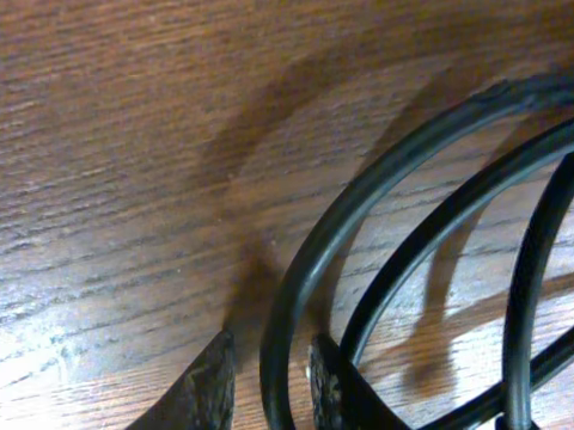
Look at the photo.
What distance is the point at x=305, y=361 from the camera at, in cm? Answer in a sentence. The point at x=305, y=361 appears at a camera distance of 10.2 cm.
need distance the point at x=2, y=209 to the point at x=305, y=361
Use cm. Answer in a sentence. As the crow flies, the point at x=2, y=209 to the point at x=305, y=361 is 7.8 cm.
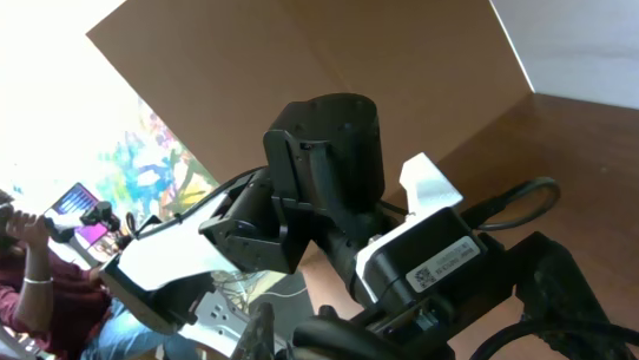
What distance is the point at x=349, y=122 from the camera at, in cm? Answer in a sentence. The point at x=349, y=122 appears at a camera distance of 22.4 cm.
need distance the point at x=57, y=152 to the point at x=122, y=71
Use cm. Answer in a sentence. As the crow flies, the point at x=57, y=152 to the point at x=122, y=71 is 190.9 cm.
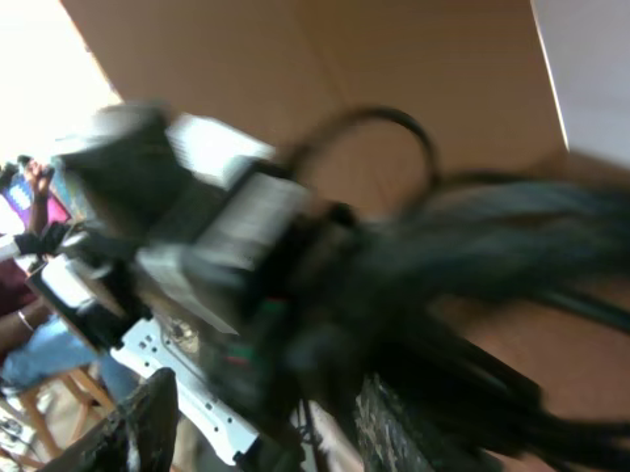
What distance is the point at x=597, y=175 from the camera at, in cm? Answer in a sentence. The point at x=597, y=175 appears at a camera distance of 89.9 cm.
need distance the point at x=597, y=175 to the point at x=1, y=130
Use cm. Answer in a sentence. As the crow flies, the point at x=597, y=175 to the point at x=1, y=130 is 265.4 cm.
